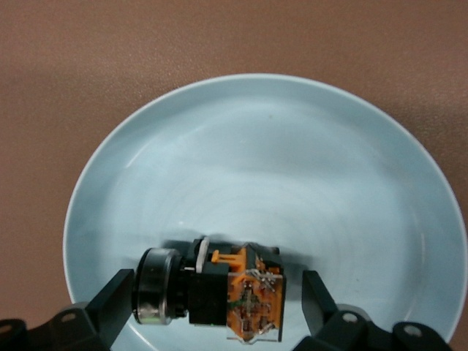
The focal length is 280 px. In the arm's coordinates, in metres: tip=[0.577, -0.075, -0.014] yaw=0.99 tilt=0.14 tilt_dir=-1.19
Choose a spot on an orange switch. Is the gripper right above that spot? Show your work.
Orange switch: pixel (220, 293)
Going straight down, the gripper lands at: (218, 285)
Error right in the image ≈ 0.007 m
Error up in the image ≈ 0.021 m, after correcting for the viewing angle (in raw pixels, the point is below the landing spot)
Image right, in the arm's axes = (cos(yaw), sin(yaw)) = (cos(0.99), sin(0.99)) = (0.549, 0.836)
Image up, in the arm's axes = (-sin(yaw), cos(yaw)) = (-0.836, 0.549)
Move = error right · image right + error up · image up = 0.007 · (0.549, 0.836) + 0.021 · (-0.836, 0.549) = (-0.014, 0.017) m
New position = tip + move = (0.577, -0.075) + (-0.014, 0.017) = (0.563, -0.058) m
Distance to move = √((-0.014)² + 0.017²) = 0.022 m
Lined up (within 0.02 m)? 0.022 ≥ 0.02, so no
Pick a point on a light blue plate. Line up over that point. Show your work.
Light blue plate: pixel (256, 161)
Going straight down, the gripper lands at: (218, 285)
Error right in the image ≈ 0.022 m
Error up in the image ≈ 0.074 m
Image right, in the arm's axes = (cos(yaw), sin(yaw)) = (cos(0.99), sin(0.99)) = (0.549, 0.836)
Image up, in the arm's axes = (-sin(yaw), cos(yaw)) = (-0.836, 0.549)
Move = error right · image right + error up · image up = 0.022 · (0.549, 0.836) + 0.074 · (-0.836, 0.549) = (-0.050, 0.059) m
New position = tip + move = (0.577, -0.075) + (-0.050, 0.059) = (0.527, -0.016) m
Distance to move = √((-0.050)² + 0.059²) = 0.077 m
Already lined up (within 0.02 m)? 0.077 ≥ 0.02, so no
